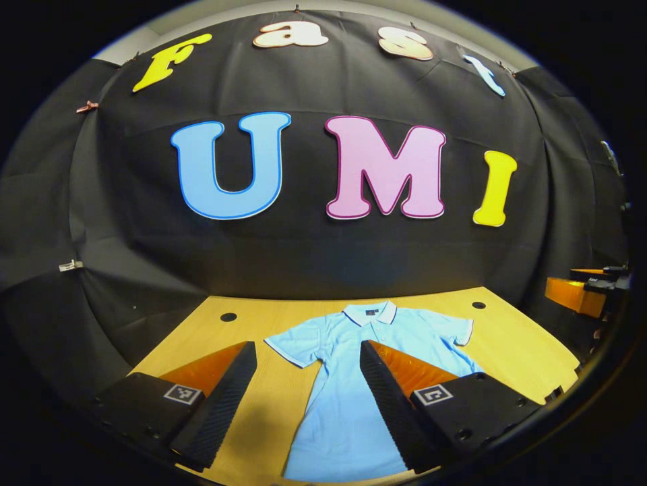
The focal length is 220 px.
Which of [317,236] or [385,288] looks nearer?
[317,236]

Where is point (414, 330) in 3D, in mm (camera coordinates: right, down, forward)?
(250, 268, 515)

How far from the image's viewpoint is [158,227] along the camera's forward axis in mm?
516

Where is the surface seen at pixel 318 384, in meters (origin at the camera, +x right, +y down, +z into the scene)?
(-0.007, 0.315, 0.345)

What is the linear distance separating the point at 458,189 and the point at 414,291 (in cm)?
41.0

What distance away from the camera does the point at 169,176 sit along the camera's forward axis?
469mm

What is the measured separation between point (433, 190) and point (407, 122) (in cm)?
23.2

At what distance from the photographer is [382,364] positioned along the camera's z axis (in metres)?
0.107

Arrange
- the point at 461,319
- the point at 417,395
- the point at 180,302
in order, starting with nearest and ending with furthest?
the point at 417,395 → the point at 461,319 → the point at 180,302

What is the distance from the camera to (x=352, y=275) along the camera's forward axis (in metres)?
0.644

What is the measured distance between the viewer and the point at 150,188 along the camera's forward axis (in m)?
0.471

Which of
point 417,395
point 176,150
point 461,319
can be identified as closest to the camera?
point 417,395

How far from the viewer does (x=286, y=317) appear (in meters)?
0.597

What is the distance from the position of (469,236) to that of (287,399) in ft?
2.411

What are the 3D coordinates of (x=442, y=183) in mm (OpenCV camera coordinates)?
(349, -199, 549)

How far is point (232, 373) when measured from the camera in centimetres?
9.2

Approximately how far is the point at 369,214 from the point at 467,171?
14.73 inches

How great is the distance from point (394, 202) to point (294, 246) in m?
0.302

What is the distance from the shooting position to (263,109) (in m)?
0.453

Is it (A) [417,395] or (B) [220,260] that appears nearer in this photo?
(A) [417,395]

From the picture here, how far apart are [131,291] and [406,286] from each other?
916 millimetres

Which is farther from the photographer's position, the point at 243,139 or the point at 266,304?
the point at 266,304

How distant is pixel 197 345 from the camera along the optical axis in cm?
42.4
